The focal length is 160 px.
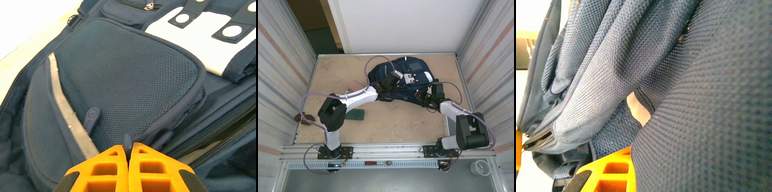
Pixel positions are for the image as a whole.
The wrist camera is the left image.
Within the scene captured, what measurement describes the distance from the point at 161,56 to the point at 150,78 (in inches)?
0.94

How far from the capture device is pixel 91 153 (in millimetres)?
118

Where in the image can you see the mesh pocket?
(128, 76)

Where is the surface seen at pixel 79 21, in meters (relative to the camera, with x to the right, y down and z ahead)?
(-0.086, -0.136, 0.287)

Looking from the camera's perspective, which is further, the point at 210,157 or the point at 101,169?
the point at 210,157

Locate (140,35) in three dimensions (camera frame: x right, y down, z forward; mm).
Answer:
(16, -66, 170)

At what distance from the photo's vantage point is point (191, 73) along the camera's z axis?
0.12 metres

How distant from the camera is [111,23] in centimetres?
20.2

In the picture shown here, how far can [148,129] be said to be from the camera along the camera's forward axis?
113mm

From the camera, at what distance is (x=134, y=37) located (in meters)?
0.17

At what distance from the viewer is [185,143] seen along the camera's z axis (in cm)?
13.2

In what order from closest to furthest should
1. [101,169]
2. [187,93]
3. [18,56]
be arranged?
[101,169] → [187,93] → [18,56]

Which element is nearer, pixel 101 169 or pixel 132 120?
pixel 101 169

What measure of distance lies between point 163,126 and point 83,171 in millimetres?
67

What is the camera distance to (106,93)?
0.480 ft

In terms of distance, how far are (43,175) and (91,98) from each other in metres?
0.08

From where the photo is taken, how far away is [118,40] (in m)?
0.18
